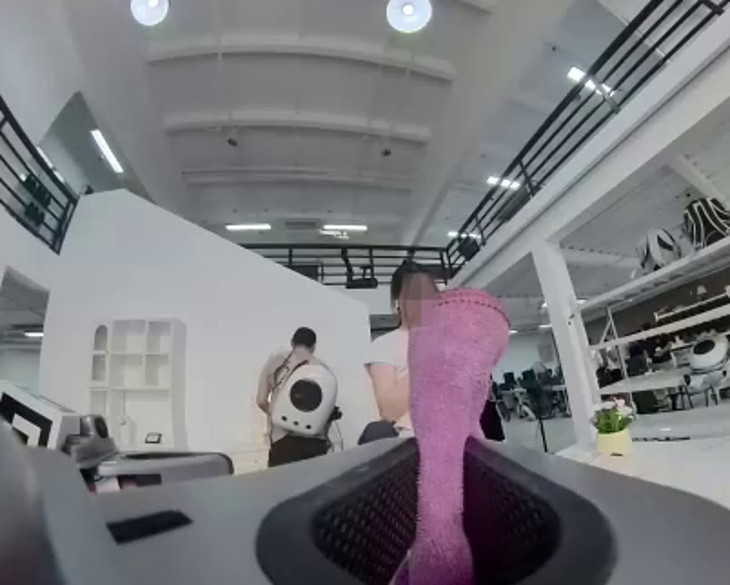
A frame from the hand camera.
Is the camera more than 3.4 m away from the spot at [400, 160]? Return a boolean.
true
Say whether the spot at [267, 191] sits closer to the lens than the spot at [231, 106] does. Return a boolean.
false
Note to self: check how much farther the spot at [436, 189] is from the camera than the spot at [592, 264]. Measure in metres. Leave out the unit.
2.58
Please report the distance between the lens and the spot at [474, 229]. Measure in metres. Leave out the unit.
4.46
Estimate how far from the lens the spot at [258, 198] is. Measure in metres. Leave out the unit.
7.41
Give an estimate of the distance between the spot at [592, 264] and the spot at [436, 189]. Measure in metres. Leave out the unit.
3.64
